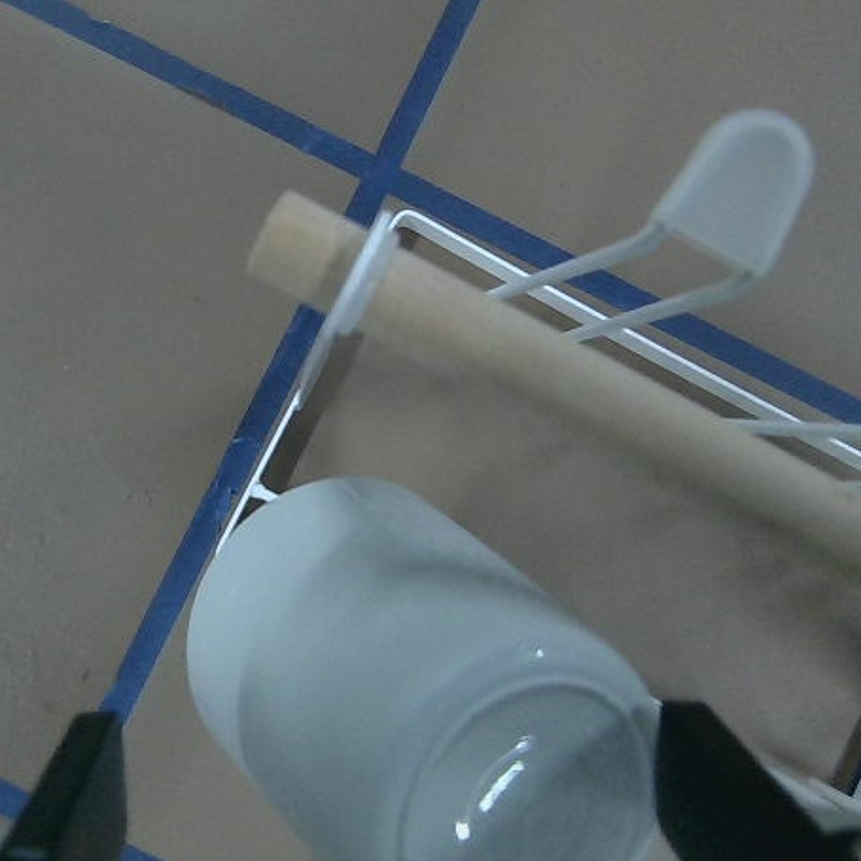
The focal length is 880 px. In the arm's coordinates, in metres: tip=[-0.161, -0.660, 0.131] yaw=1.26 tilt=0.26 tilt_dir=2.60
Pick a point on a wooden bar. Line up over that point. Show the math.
Wooden bar: pixel (600, 383)
Where the gripper would land: (384, 727)
Error right in the picture: about 0.025 m
Error up in the picture: about 0.054 m
Picture right, in the arm's axes = (cos(yaw), sin(yaw)) = (cos(1.26), sin(1.26)) = (0.306, 0.952)
Picture up, in the arm's axes = (-sin(yaw), cos(yaw)) = (-0.952, 0.306)
Move = error right * picture right + error up * picture up = 0.025 * (0.306, 0.952) + 0.054 * (-0.952, 0.306) = (-0.044, 0.040) m
Target = tip + move = (-0.161, -0.660) + (-0.044, 0.040) = (-0.205, -0.620) m
Length of the move = sqrt((-0.044)^2 + 0.040^2) = 0.059 m
Lined up already (within 0.02 m)? 0.059 >= 0.02, so no
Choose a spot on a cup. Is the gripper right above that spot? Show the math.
Cup: pixel (411, 695)
Where the gripper would land: (384, 727)
Error right in the picture: about 0.001 m
Error up in the picture: about 0.011 m
Picture right, in the arm's axes = (cos(yaw), sin(yaw)) = (cos(1.26), sin(1.26)) = (0.306, 0.952)
Picture up, in the arm's axes = (-sin(yaw), cos(yaw)) = (-0.952, 0.306)
Move = error right * picture right + error up * picture up = 0.001 * (0.306, 0.952) + 0.011 * (-0.952, 0.306) = (-0.010, 0.004) m
Target = tip + move = (-0.161, -0.660) + (-0.010, 0.004) = (-0.171, -0.656) m
Length of the move = sqrt((-0.010)^2 + 0.004^2) = 0.011 m
Lined up (within 0.02 m)? 0.011 < 0.02, so yes
